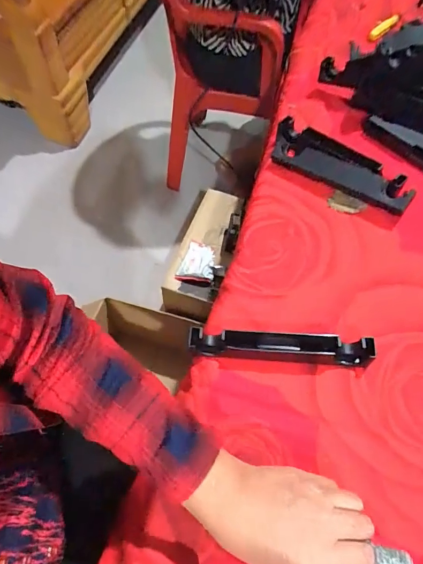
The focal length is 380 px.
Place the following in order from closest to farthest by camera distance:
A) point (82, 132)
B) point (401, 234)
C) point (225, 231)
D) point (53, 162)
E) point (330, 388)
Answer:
point (330, 388) < point (401, 234) < point (225, 231) < point (53, 162) < point (82, 132)

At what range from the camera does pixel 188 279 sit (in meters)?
0.85

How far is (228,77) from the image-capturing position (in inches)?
41.95

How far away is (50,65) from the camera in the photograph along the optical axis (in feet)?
3.77

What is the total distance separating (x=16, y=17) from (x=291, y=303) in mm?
1099

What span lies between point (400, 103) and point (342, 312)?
39.0 centimetres

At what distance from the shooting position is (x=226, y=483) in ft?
0.92

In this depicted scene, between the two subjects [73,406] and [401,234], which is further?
[401,234]

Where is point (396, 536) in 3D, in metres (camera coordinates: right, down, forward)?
(0.171, 0.237, 0.332)

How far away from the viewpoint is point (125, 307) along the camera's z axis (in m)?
0.83

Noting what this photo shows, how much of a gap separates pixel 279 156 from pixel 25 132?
3.707ft

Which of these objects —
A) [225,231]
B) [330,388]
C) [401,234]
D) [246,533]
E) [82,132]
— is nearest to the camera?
[246,533]

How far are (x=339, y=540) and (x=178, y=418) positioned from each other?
0.495ft

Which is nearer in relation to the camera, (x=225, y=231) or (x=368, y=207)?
(x=368, y=207)

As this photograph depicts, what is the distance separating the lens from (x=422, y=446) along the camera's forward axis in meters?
0.38

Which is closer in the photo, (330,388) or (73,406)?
(73,406)

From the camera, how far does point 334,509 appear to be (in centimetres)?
28.1

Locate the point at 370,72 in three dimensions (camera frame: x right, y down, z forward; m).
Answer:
(0.246, -0.320, 0.664)

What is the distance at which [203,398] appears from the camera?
39.4 cm

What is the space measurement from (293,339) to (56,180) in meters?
1.25

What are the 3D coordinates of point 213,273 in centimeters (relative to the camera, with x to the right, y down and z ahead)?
(0.3, -1.0, 84.7)

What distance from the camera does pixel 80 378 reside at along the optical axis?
0.948ft

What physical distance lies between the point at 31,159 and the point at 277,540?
1.45 meters
